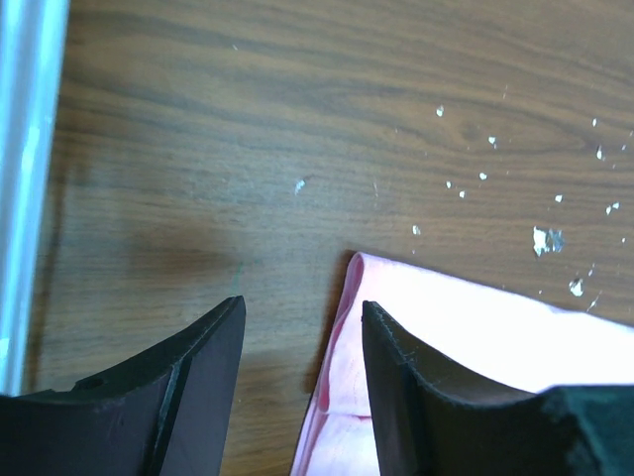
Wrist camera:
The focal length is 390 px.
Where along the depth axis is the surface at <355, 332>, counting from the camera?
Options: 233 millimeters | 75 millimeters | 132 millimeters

233 millimeters

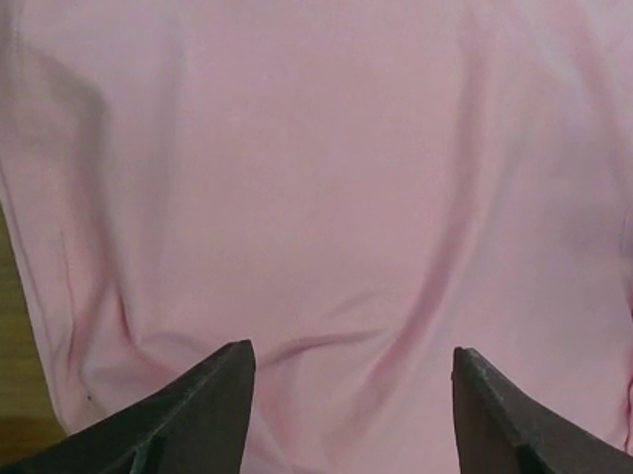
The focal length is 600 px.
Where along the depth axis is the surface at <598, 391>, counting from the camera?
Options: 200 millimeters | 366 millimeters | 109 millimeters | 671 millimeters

366 millimeters

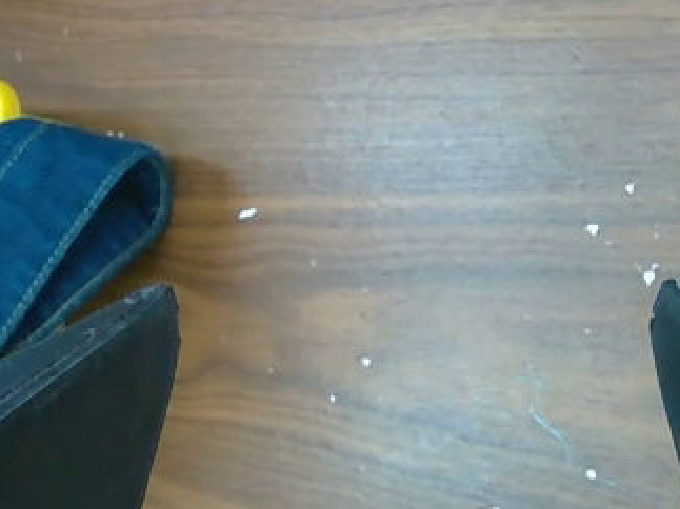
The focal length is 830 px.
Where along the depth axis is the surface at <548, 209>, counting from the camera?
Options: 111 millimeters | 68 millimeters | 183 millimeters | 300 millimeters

300 millimeters

